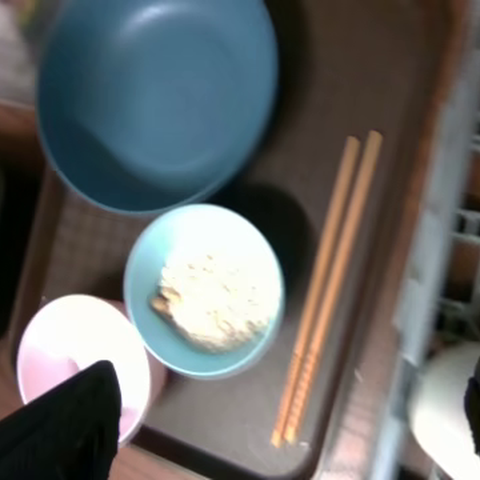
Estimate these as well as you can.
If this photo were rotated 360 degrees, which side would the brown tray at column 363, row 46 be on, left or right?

Right

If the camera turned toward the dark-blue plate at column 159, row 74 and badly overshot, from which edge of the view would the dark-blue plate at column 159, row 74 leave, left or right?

Right

